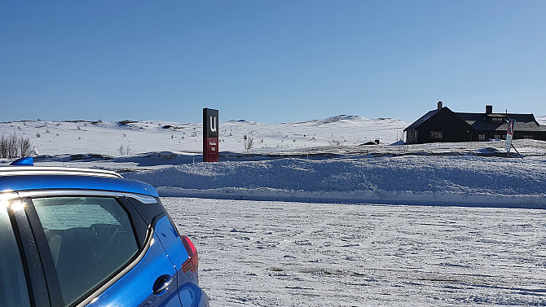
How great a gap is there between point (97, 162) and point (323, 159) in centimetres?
1341

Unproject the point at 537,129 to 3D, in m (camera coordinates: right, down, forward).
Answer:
(27.53, -2.46, 48.58)

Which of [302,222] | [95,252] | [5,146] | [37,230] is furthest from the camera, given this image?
[5,146]

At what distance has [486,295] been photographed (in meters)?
6.00

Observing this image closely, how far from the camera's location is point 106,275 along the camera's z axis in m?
2.51

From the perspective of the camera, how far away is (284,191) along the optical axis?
17038 millimetres

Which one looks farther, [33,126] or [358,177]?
[33,126]

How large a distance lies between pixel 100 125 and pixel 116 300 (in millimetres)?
84308

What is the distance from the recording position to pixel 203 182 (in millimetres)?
19076

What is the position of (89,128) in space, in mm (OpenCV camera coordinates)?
(-27942, -3767, 75147)

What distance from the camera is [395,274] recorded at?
23.1 ft

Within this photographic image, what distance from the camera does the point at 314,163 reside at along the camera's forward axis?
20.5 meters

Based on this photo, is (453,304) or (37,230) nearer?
(37,230)

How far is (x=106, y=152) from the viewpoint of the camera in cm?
3975

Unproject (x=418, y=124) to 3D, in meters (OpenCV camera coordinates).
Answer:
(14.69, -2.86, 47.77)

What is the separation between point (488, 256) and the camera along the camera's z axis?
26.0 ft

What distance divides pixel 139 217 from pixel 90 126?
80463mm

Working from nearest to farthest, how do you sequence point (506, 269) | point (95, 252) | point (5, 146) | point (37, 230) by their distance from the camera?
point (37, 230) → point (95, 252) → point (506, 269) → point (5, 146)

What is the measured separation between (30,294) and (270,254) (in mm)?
6580

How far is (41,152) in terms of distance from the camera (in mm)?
39918

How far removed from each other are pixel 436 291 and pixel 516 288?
1104 mm

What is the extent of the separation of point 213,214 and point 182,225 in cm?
175

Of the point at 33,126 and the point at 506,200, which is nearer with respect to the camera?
the point at 506,200
